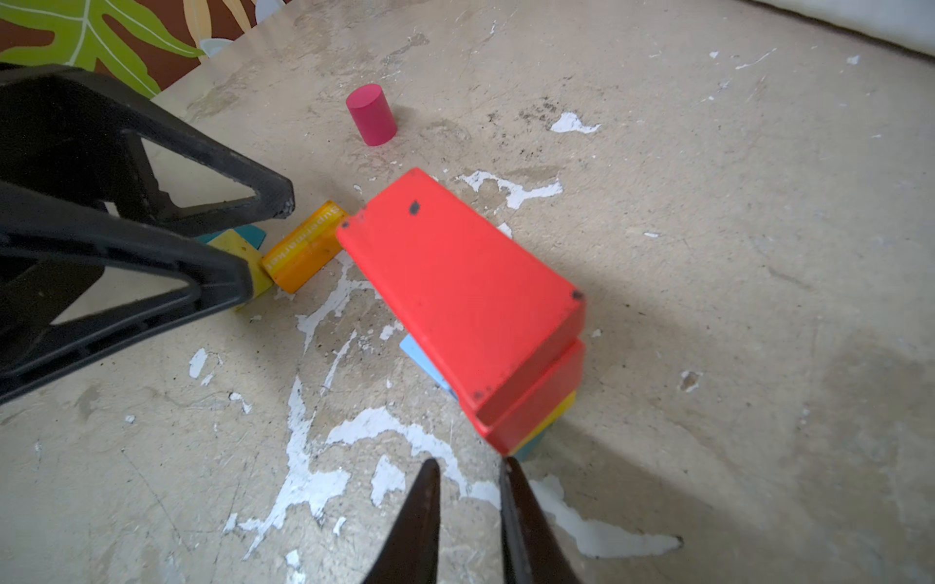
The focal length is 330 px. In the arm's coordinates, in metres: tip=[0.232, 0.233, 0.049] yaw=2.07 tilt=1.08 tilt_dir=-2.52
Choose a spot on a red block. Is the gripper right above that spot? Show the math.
Red block: pixel (491, 313)
Going straight down, the gripper lands at: (487, 491)
Gap right in the image ≈ 0.017 m
Gap up in the image ≈ 0.021 m
Image right, in the arm's axes = (cos(yaw), sin(yaw)) = (cos(2.07), sin(2.07)) = (-0.479, 0.878)
Image up, in the arm's axes = (-sin(yaw), cos(yaw)) = (-0.878, -0.479)
Move = gap right * image right + gap up * image up = 0.017 * (-0.479, 0.878) + 0.021 * (-0.878, -0.479) = (-0.027, 0.005) m
New position = tip + move = (0.232, 0.233) + (-0.027, 0.005) = (0.205, 0.238) m
Length of the move = sqrt((-0.027)^2 + 0.005^2) = 0.027 m
Lined up (within 0.02 m)? 0.027 >= 0.02, so no
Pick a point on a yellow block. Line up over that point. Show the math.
Yellow block: pixel (307, 250)
Going straight down, the gripper lands at: (487, 491)
Gap right in the image ≈ -0.104 m
Gap up in the image ≈ 0.121 m
Image right, in the arm's axes = (cos(yaw), sin(yaw)) = (cos(2.07), sin(2.07)) = (-0.479, 0.878)
Image up, in the arm's axes = (-sin(yaw), cos(yaw)) = (-0.878, -0.479)
Move = gap right * image right + gap up * image up = -0.104 * (-0.479, 0.878) + 0.121 * (-0.878, -0.479) = (-0.056, -0.149) m
New position = tip + move = (0.232, 0.233) + (-0.056, -0.149) = (0.176, 0.084) m
Length of the move = sqrt((-0.056)^2 + (-0.149)^2) = 0.159 m
Lined up before moving (within 0.02 m)? 0.159 >= 0.02, so no
